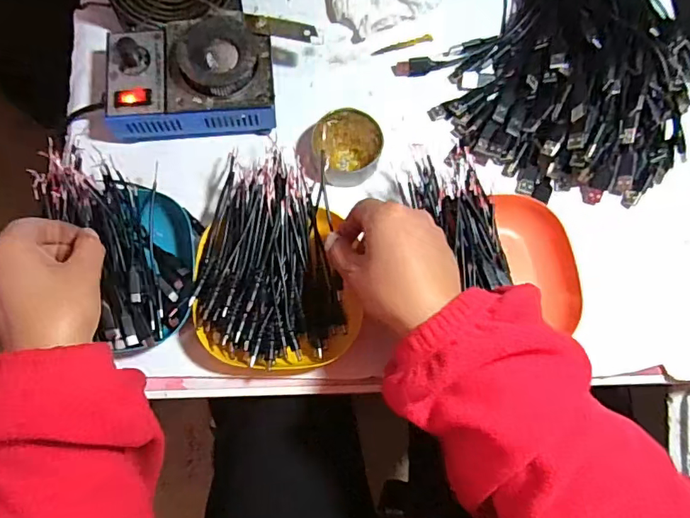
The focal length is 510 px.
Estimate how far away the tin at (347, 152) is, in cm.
46.6
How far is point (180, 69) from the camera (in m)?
0.435
